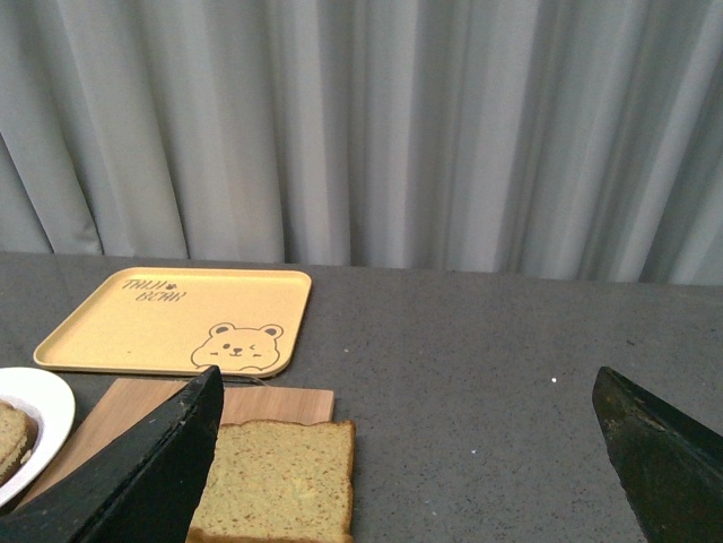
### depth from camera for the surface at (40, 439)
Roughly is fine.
Approximately 41 centimeters

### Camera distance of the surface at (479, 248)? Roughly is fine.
Approximately 71 centimeters

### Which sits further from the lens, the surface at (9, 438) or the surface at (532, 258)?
The surface at (532, 258)

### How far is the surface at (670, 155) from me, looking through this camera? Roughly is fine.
Approximately 60 centimeters

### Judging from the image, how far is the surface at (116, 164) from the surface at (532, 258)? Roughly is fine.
Approximately 65 centimeters

